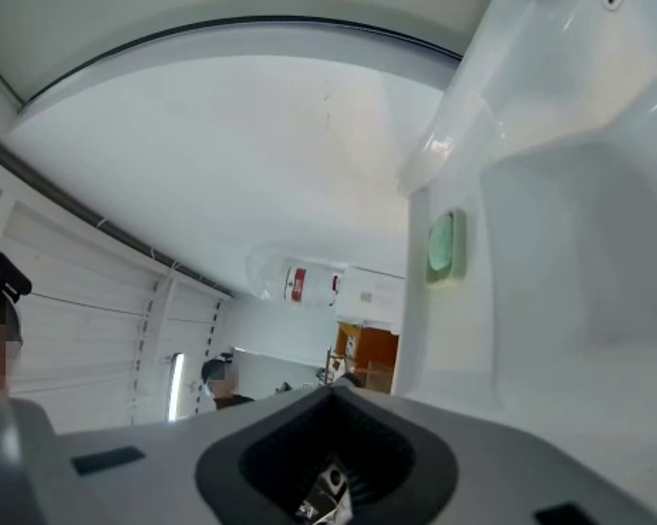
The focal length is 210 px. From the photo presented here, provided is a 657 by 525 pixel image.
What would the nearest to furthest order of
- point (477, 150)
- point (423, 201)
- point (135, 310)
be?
point (477, 150), point (423, 201), point (135, 310)

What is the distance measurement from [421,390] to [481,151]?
37.0 centimetres

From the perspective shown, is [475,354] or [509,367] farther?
[475,354]

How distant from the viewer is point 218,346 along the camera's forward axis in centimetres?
386.9

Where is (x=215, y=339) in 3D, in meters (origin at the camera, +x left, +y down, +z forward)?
(2.327, 1.542, 3.888)

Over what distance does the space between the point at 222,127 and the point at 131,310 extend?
258.9 cm

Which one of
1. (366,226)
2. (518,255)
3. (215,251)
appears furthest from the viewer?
(215,251)

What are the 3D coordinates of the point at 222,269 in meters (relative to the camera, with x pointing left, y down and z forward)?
(1.180, 0.066, 2.233)

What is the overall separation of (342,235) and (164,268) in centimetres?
236.4

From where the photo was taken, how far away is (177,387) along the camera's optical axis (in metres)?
2.21

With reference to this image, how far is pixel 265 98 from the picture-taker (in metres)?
0.36

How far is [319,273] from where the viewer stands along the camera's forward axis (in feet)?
4.25

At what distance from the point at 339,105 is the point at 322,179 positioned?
0.766ft

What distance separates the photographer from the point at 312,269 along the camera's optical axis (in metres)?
1.30

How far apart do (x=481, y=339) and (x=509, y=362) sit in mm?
45

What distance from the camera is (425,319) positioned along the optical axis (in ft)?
1.07

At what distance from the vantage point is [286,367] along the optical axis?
12.503 feet

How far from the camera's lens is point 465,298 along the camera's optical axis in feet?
0.82

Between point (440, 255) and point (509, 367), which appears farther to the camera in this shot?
point (440, 255)

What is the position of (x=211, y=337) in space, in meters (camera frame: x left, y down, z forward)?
(2.415, 1.511, 3.872)

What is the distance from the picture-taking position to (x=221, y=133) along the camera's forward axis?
1.477 ft

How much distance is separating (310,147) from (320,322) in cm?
358.7

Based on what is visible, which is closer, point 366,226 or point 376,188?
point 376,188
